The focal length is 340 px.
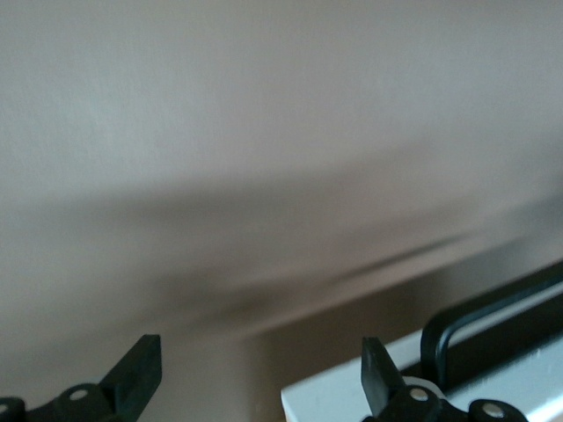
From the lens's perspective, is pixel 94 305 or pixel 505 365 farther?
pixel 94 305

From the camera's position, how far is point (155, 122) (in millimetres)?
256

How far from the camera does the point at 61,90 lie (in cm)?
23.1

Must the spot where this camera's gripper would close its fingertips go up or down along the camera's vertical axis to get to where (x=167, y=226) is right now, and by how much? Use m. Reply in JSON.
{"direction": "up", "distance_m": 0.053}

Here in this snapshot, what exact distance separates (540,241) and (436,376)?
362 millimetres

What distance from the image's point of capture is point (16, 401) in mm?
100

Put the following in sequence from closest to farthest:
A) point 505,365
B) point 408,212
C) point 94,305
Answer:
point 505,365
point 94,305
point 408,212

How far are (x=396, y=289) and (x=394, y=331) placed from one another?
0.158ft

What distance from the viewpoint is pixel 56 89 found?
230 mm

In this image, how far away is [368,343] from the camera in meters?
0.140

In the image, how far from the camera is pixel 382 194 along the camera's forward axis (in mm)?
341

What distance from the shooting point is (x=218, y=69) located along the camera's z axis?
26.7 cm

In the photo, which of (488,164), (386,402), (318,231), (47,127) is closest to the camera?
(386,402)

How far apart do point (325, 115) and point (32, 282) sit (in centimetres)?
26.5

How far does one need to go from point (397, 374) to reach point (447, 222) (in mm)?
302

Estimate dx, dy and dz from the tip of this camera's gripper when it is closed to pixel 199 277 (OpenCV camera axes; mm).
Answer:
(-61, -10, 121)

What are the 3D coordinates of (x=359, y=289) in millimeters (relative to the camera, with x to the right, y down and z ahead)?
(77, 76, 348)

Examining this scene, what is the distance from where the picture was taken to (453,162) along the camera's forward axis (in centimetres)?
37.0

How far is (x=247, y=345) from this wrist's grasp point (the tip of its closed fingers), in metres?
0.159

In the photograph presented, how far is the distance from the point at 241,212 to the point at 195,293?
0.078 metres

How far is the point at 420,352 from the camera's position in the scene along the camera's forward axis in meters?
0.199

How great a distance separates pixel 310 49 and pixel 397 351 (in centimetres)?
24.7

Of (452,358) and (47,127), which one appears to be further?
(47,127)

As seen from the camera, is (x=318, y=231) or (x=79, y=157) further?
(x=318, y=231)

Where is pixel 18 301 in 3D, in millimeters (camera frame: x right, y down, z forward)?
(-189, 61, 239)

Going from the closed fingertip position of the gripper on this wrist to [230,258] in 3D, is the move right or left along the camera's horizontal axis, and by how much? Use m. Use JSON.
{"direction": "left", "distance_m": 0.035}

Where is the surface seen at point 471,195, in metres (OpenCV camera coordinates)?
(0.213, -0.022, 0.386)
